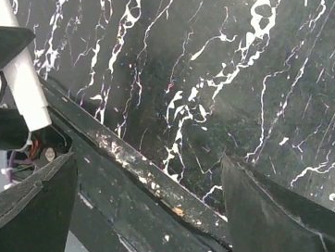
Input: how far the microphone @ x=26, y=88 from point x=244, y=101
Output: Straight line: 0.224 m.
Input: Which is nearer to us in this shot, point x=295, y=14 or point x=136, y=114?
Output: The nearer one is point x=295, y=14.
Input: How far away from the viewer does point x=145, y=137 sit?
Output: 0.397 m or so.
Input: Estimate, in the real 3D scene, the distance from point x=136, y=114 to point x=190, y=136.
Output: Looks like 0.078 m.
